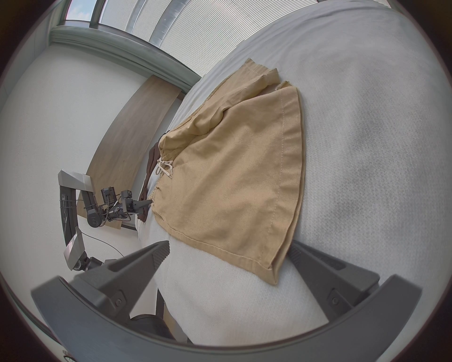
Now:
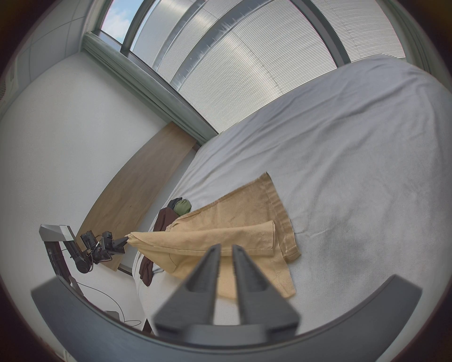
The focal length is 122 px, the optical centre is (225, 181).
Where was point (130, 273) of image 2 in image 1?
[134, 228]
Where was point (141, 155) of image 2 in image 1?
[126, 111]
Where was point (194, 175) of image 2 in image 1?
[181, 113]
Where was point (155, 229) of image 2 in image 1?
[147, 168]
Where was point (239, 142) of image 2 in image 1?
[221, 68]
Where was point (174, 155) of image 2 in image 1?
[160, 106]
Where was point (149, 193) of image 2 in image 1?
[140, 145]
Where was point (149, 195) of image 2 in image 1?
[140, 146]
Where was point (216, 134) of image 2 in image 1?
[200, 78]
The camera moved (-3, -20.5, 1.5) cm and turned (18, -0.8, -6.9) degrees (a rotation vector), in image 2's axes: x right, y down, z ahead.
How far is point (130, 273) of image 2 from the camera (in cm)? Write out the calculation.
In image 1: (134, 228)
Lens distortion: too large to triangulate
Depth by eye ≈ 64.5 cm
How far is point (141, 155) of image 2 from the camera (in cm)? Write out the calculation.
In image 1: (126, 111)
Lens distortion: too large to triangulate
Depth by eye ≈ 97.1 cm
